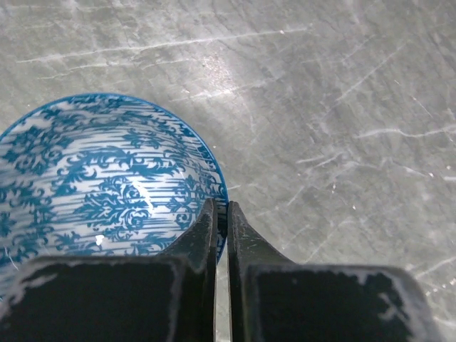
how far the blue-patterned bowl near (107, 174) from gripper fingers
In cm, please. Round it. Leave out the unit.
7
